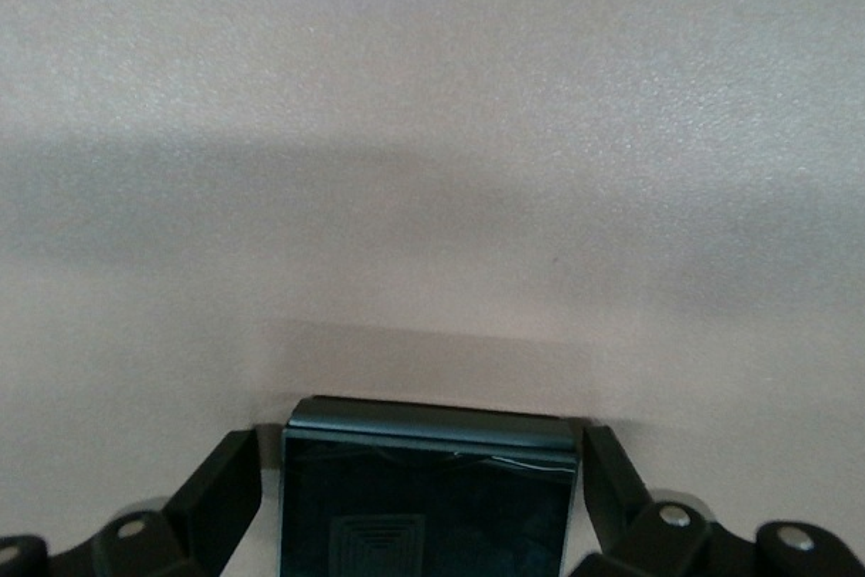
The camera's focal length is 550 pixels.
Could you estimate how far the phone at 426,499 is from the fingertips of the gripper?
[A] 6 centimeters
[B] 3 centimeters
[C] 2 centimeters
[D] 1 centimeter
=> B
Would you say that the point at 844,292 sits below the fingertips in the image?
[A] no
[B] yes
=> A
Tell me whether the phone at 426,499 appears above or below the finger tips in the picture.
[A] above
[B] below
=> B
